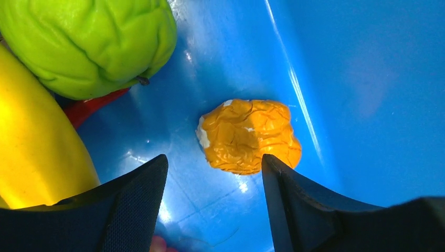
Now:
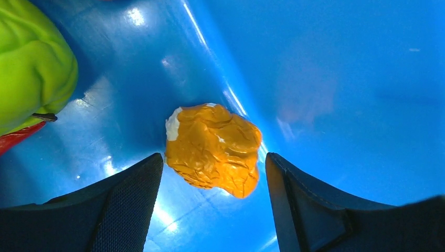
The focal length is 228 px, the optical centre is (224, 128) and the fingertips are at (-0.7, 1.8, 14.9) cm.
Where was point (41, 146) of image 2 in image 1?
[120, 112]
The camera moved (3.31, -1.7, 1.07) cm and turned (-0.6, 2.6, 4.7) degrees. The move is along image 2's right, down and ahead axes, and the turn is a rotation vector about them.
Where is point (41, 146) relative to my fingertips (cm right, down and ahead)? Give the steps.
Same point in image 1: (120, 112)
Lens distortion: small
With the camera's turn undone = (120, 112) rotated by (0.6, -2.6, -4.7) degrees = (106, 118)
Shift in x = 106 − 41 = 65 px
Pixels from centre = 106 − 224 = -118 px
Depth = (focal length × move right − pixels from centre × move ahead) ÷ shift = (228 × 3.31 − (-118) × 1.07) ÷ 65 = (754.68 − (-126.26)) ÷ 65 = 880.94 ÷ 65 = 13.6 cm
Right of the camera ≈ -11.1 cm
Down from the camera ≈ 1.1 cm
Offset = (right, down, depth) − fingertips = (-11.1, 1.1, 13.6) − (-0.7, 1.8, 14.9) = (-10.4, -0.7, -1.3) cm
Would closing now pinch that exact spot? no
